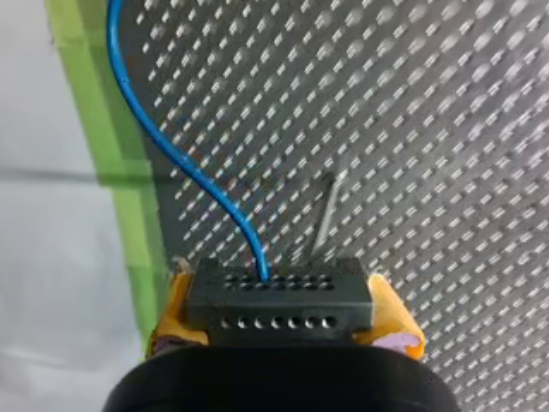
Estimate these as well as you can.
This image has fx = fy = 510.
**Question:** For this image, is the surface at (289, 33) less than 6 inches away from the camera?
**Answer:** nope

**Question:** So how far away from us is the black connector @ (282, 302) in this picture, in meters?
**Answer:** roughly 0.110 meters

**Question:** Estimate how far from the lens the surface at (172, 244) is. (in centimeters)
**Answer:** roughly 45.8 centimeters

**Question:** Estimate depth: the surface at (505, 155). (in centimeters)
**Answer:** roughly 36.2 centimeters

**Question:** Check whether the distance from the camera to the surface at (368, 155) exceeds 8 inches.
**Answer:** yep

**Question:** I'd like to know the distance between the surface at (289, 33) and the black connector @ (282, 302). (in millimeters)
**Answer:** roughly 281 millimeters

